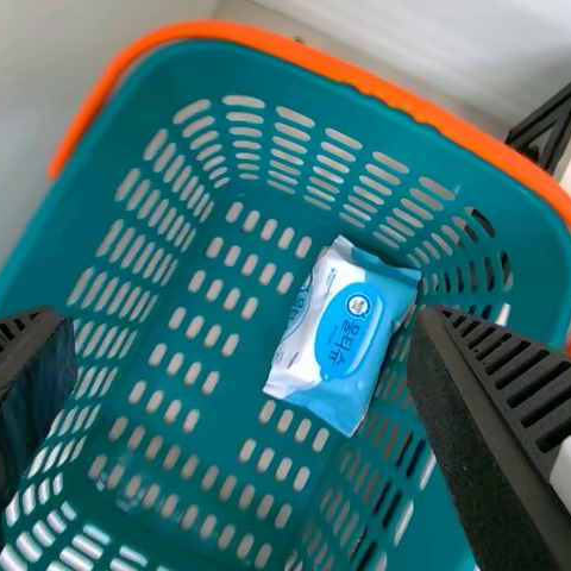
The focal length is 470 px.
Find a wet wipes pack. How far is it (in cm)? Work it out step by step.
Position in the image: (339, 334)
Opposite edges: (307, 409), (374, 256)
Size in pixels = √((374 − 307)² + (409 − 256)²) = 167 px
Actual size ≈ 14.0 cm
Distance from the camera = focal length × actual size / size in pixels = 470 × 14.0 / 167 = 39.4 cm
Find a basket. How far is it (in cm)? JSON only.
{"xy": [204, 71], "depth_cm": 25.9}
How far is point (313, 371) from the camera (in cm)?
36.5
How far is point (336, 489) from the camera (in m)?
0.361
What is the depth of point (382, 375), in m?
0.374
